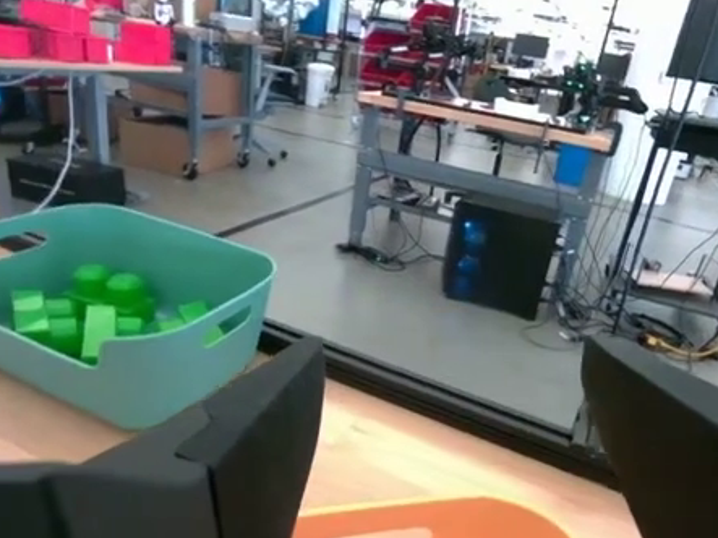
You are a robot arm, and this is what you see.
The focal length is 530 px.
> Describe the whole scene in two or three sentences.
A robot gripper's dark fingers reach over a light wooden tabletop, with a teal bin holding green blocks on the left and part of an orange object at the bottom. Behind it is a busy workshop or lab with a gray floor, workbenches, cables and equipment. A black computer tower sits under one of the benches, and red bins rest on a table at the upper left.
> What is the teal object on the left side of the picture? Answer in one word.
Bin
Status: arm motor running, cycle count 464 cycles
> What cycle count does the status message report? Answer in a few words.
464 cycles
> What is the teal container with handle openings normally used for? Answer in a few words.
Holding and carrying small items
> At what distance from the camera does pixel 626,255 appear? (Unit: feet) No need to be exact. Leave out the unit.
9
